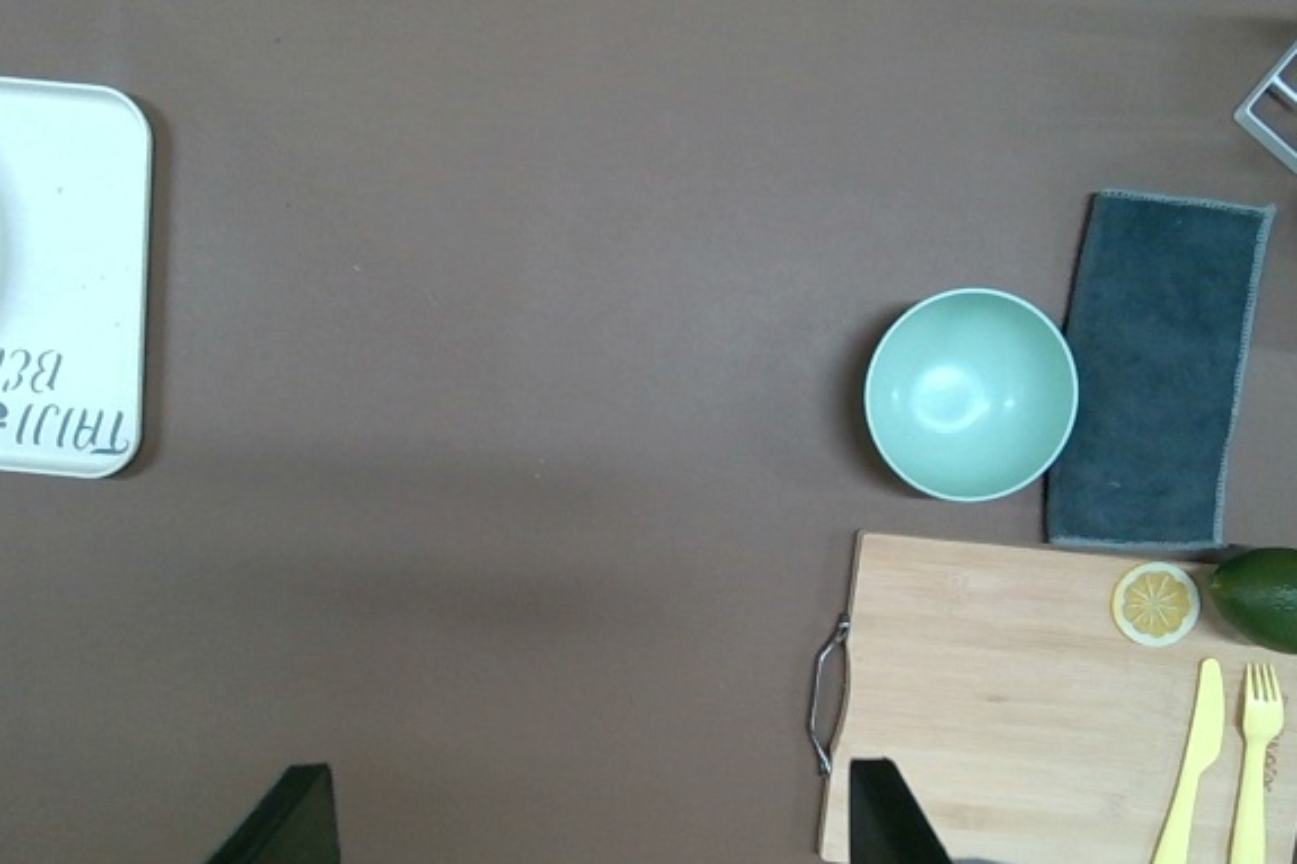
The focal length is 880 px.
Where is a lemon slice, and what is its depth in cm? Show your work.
Location: (1156, 598)
Opposite edges: (1113, 604), (1198, 604)
Size in pixels = 1198 - 1113 = 85 px
Real size ≈ 5.8 cm
Distance = focal length · real size / size in pixels = 880 · 5.8 / 85 = 60.0 cm
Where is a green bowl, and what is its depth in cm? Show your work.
Location: (971, 398)
Opposite edges: (865, 395), (1077, 395)
Size in pixels = 1077 - 865 = 212 px
Real size ≈ 13.1 cm
Distance = focal length · real size / size in pixels = 880 · 13.1 / 212 = 54.4 cm
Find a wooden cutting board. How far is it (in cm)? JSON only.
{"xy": [1031, 725], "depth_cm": 59.7}
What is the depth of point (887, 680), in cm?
59.7
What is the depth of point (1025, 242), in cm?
58.3
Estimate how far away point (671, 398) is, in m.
0.596
